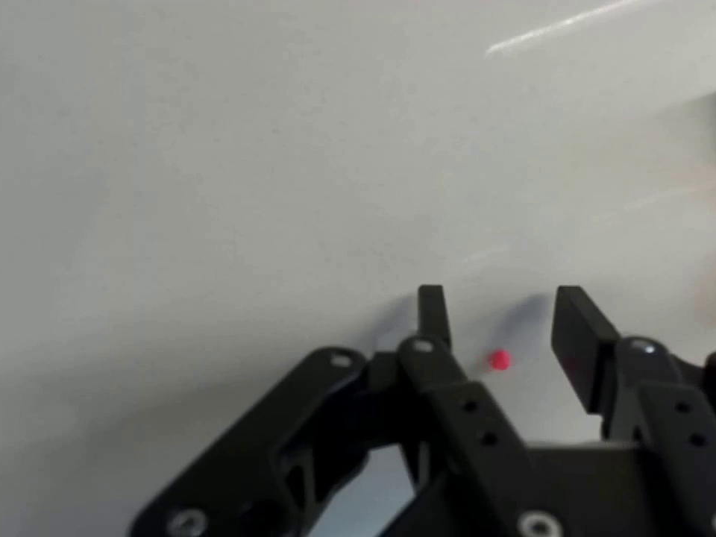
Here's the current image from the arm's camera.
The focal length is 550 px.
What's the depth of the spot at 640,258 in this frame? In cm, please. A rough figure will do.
Somewhere near 17 cm.

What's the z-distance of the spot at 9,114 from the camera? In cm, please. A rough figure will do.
16 cm or so.

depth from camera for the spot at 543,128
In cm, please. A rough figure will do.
Maybe 16 cm.

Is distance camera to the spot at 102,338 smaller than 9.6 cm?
no

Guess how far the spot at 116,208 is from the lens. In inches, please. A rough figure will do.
Maybe 7 in.

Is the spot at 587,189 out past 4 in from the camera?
yes

